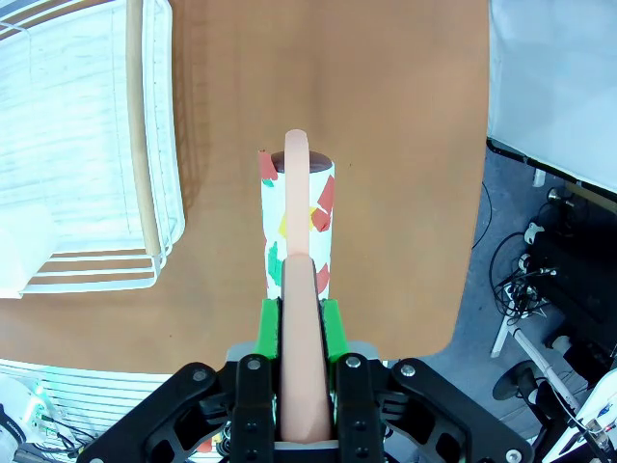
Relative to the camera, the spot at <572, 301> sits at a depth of 101.5 cm.
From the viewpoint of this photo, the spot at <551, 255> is 114.0 cm away.
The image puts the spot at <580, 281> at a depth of 99.1 cm.
